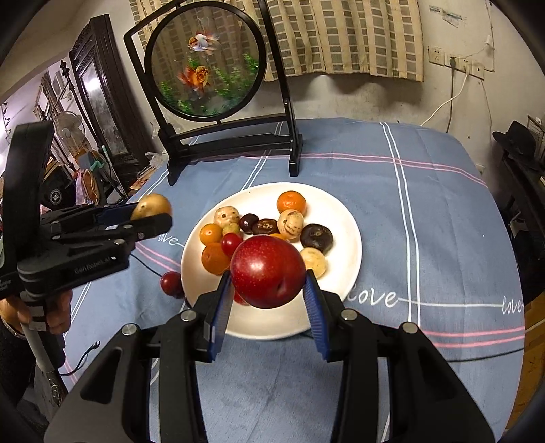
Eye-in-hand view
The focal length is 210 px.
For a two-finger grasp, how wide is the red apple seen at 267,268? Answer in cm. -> Around 4.1 cm, I'd say.
